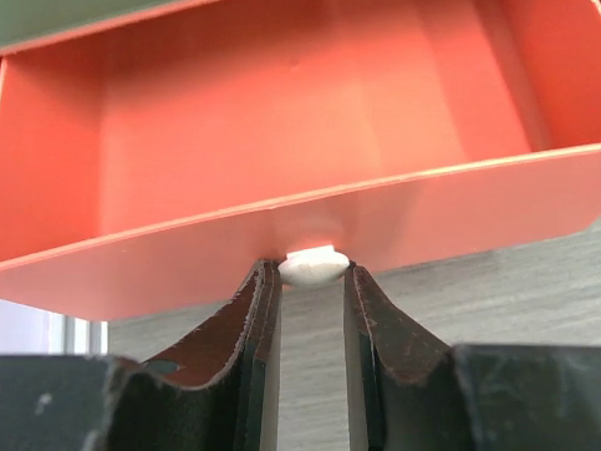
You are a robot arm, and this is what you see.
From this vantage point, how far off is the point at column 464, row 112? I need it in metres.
Approximately 0.183 m.
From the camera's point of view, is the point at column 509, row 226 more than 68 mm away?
yes
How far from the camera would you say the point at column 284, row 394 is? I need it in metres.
Roughly 0.249 m from the viewpoint.
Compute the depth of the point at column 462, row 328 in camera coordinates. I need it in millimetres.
It's roughly 239 mm from the lens.
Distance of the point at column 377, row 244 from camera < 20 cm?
yes
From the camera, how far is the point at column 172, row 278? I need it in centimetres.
The depth is 14.8 cm.
